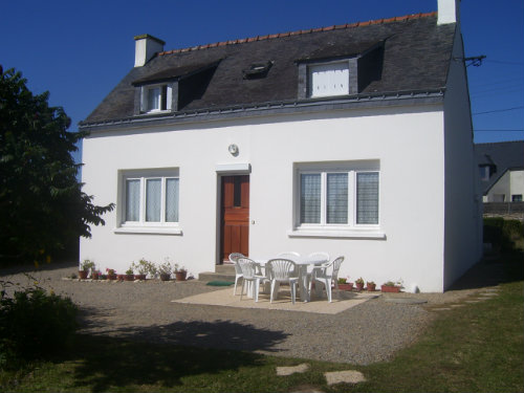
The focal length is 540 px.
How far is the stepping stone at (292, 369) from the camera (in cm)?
577.0
